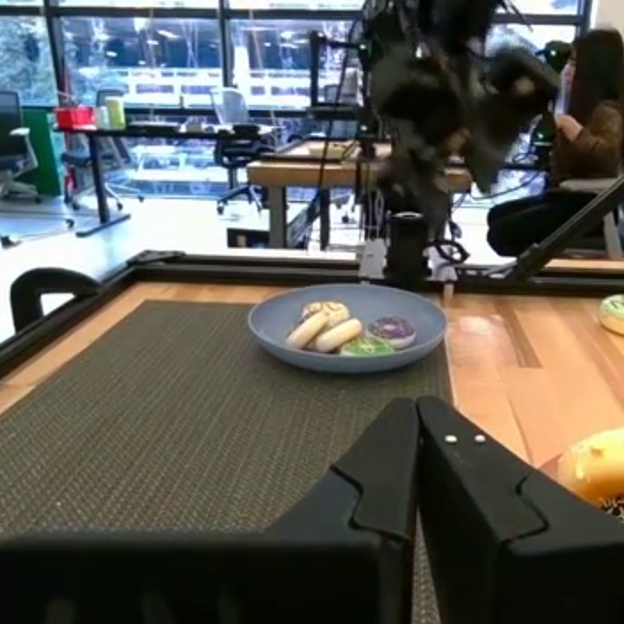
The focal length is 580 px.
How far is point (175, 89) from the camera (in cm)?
423.8
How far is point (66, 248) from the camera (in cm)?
379.8
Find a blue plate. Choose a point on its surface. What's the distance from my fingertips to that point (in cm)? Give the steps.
Where the fingertips would meet: pixel (420, 427), depth ≈ 11.0 cm
Blue plate: pixel (372, 301), depth ≈ 67.6 cm
Ahead = object depth - fingertip depth = 67.6 - 11.0 = 56.6 cm
Right of the fingertips ≈ -0.4 cm
Down from the fingertips ≈ -4.8 cm
Distance = √(ahead² + right² + down²) = √(56.6² + (-0.4)² + (-4.8)²) = 56.8 cm
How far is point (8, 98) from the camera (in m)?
4.367
